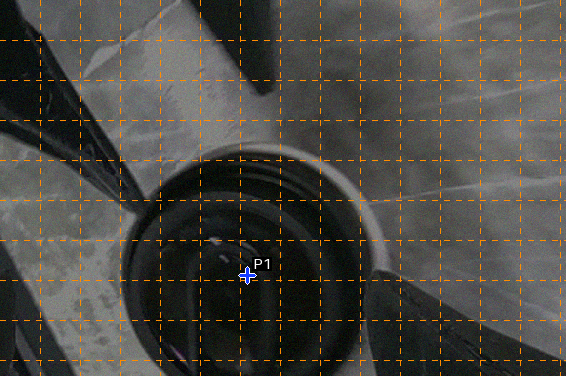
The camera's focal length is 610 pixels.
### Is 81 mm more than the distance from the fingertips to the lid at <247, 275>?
yep

